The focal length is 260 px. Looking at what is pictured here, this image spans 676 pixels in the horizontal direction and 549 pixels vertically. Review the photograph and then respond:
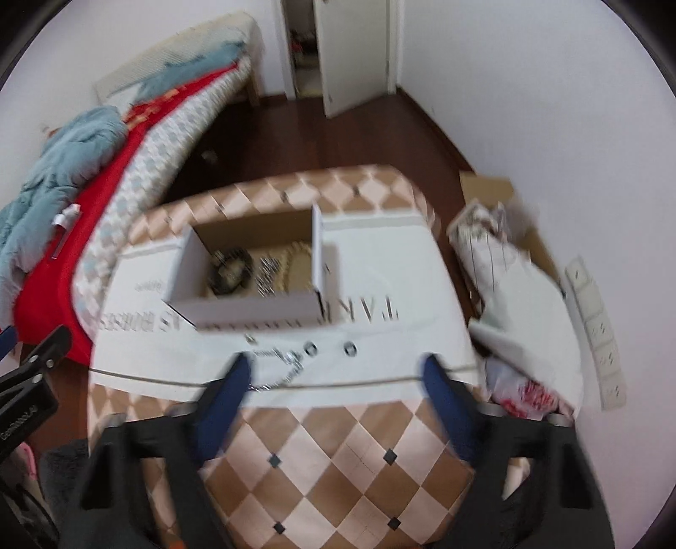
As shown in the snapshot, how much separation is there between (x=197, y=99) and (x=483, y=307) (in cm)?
137.4

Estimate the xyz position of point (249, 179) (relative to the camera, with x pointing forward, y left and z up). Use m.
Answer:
(1.189, 0.434, 0.545)

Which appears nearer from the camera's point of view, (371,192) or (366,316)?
(366,316)

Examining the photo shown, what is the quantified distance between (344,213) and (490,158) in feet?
3.019

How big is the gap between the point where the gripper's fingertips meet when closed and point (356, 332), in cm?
17.1

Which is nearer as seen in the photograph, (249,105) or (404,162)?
(404,162)

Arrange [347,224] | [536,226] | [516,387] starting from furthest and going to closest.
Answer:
1. [536,226]
2. [516,387]
3. [347,224]

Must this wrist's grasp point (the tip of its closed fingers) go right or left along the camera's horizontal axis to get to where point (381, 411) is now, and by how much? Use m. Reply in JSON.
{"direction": "right", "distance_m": 0.047}

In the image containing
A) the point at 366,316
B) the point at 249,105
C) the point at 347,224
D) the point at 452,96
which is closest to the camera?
the point at 366,316

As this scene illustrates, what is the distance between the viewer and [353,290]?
325mm

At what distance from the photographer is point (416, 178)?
1138 mm

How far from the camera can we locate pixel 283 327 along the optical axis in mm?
306

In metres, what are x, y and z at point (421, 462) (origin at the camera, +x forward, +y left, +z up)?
(0.218, -0.089, -0.184)

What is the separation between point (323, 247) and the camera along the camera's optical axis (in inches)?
14.28

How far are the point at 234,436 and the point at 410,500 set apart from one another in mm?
204

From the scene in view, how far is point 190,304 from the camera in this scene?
25.7 cm

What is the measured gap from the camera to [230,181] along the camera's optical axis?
1.196m

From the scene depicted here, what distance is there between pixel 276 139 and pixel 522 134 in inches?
52.59

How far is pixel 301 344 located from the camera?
294 mm

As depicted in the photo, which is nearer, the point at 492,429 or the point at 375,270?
the point at 492,429

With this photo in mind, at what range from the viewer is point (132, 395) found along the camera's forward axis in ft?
0.846

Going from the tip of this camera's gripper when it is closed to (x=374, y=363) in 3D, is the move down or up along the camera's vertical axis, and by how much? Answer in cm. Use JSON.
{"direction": "down", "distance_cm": 4.8}

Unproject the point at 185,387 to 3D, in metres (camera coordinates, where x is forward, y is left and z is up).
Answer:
(0.269, 0.188, -0.125)

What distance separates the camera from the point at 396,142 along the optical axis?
130.5 centimetres

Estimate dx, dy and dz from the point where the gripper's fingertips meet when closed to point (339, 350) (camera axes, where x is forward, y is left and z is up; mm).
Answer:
(159, -3, -35)

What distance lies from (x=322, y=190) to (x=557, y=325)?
0.674 metres

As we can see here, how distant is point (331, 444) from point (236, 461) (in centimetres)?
11.0
